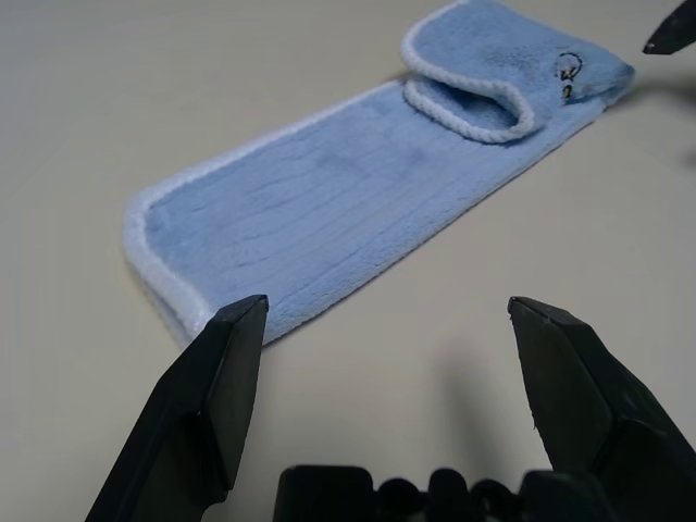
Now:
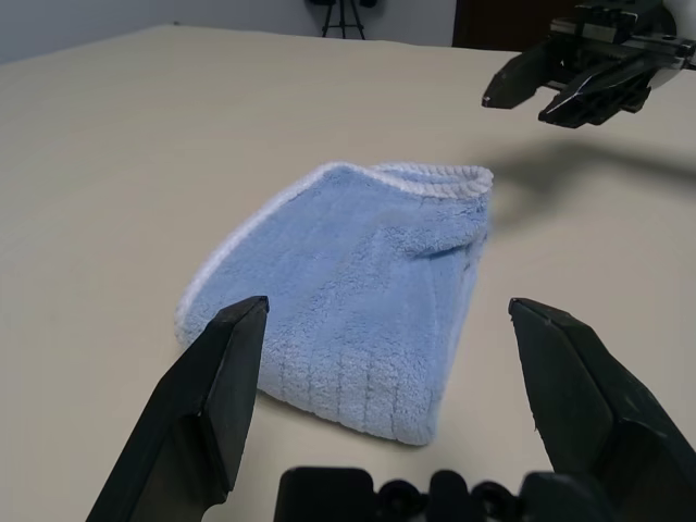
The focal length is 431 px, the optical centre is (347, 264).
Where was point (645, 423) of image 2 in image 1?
on the gripper
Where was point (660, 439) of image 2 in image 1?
on the gripper
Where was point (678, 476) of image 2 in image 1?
on the gripper
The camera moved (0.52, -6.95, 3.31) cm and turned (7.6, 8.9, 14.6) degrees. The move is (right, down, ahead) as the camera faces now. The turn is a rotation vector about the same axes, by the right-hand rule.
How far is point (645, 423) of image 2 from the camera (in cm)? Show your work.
Match in image 1: it moves with the camera, so can't triangulate
Depth ≈ 7.1 cm
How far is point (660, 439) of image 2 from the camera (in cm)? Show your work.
Match in image 1: it moves with the camera, so can't triangulate
Depth ≈ 6.8 cm
